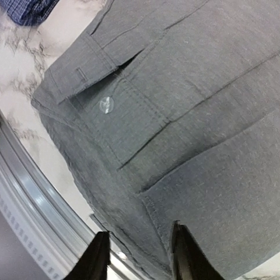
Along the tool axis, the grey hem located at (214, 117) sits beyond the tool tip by 0.058 meters.
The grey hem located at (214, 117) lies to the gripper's right.
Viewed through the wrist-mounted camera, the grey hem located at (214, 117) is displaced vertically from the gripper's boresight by 0.045 meters up.
